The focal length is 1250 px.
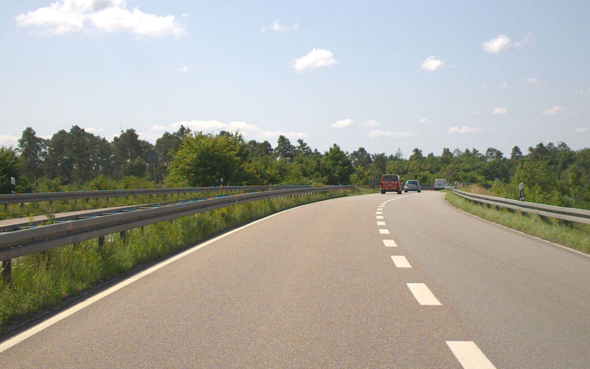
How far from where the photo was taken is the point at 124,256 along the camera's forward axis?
726 inches

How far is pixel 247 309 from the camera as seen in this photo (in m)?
14.0

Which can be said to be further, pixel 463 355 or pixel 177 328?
pixel 177 328

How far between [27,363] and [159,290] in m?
6.03

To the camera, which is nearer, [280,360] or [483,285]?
[280,360]

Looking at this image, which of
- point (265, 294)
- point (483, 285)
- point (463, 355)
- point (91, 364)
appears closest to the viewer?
point (91, 364)

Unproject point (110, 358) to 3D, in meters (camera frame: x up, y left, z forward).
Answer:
(-1.42, 1.51, 10.21)

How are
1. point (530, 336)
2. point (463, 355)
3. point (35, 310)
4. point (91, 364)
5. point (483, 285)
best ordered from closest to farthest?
point (91, 364) → point (463, 355) → point (530, 336) → point (35, 310) → point (483, 285)

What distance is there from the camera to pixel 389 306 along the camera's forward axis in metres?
14.4

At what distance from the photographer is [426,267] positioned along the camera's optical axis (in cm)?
2051

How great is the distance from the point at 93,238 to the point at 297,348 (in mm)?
7073

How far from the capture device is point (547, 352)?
35.5 ft

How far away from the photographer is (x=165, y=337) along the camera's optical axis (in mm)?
11568

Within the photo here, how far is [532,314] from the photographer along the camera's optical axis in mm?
13933

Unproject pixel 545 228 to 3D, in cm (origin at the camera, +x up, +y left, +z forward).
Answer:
(-117, -674, 3348)

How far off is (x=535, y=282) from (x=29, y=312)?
26.9 ft

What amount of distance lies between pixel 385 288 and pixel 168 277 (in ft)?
10.7

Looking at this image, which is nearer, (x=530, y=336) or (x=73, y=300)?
(x=530, y=336)

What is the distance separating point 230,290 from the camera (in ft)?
53.0

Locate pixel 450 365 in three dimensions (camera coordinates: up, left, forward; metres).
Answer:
(-1.45, -1.26, 10.08)

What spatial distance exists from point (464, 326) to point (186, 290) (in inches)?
181

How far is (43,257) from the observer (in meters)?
16.4

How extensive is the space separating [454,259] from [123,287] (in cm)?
797
